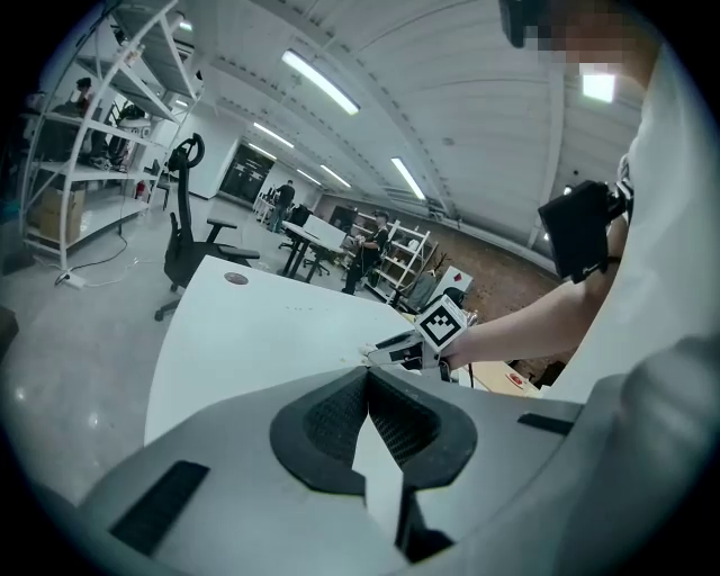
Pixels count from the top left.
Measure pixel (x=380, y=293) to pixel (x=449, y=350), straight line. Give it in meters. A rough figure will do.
About 3.87m apart.
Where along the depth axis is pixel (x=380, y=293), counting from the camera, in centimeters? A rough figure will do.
About 413cm from the camera.
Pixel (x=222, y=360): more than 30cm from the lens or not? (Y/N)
N.
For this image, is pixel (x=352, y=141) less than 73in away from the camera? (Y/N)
N.
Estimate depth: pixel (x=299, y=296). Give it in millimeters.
Somewhere near 456mm.
